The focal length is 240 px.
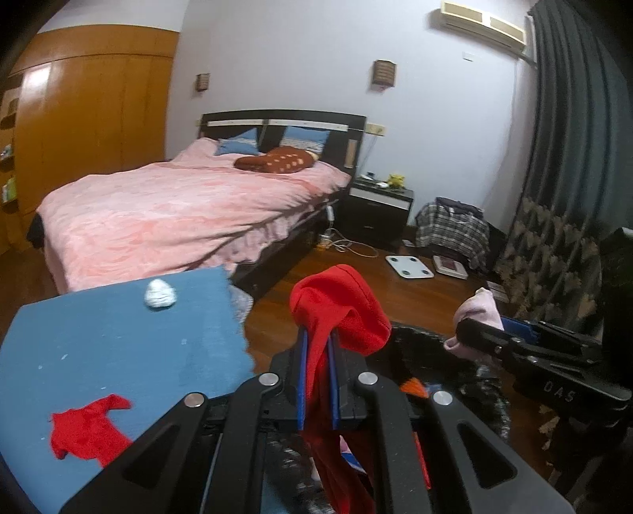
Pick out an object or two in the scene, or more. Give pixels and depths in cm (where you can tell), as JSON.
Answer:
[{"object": "pink cover", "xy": [178, 210], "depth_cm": 72.0}, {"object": "pink cloth", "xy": [479, 316], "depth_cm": 14.2}, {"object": "white scale", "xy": [410, 267], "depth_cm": 165.3}, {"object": "white crumpled wad", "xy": [159, 293], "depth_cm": 34.9}, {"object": "red scrap", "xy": [87, 431]}, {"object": "blue table", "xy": [119, 336], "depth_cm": 28.5}]

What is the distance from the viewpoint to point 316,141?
1.837 meters

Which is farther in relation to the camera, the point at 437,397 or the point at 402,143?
the point at 402,143

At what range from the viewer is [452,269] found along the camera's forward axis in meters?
1.661

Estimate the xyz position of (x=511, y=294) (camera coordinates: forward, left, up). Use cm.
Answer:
(133.6, -141.6, -18.4)

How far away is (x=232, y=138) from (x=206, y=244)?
1865 millimetres

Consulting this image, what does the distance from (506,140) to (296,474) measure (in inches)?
95.09

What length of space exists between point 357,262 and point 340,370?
1579 millimetres

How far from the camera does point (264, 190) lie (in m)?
1.081

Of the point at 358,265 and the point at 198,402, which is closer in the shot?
the point at 198,402

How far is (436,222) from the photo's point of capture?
66.30 inches

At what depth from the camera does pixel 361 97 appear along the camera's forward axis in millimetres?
1695

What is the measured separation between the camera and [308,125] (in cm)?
190.8

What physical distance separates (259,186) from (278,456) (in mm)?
1141

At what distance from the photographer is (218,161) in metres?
1.786

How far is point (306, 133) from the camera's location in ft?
6.145

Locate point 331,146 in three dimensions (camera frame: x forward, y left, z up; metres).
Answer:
(1.880, -0.124, 1.049)

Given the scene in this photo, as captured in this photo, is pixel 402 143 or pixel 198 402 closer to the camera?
pixel 198 402
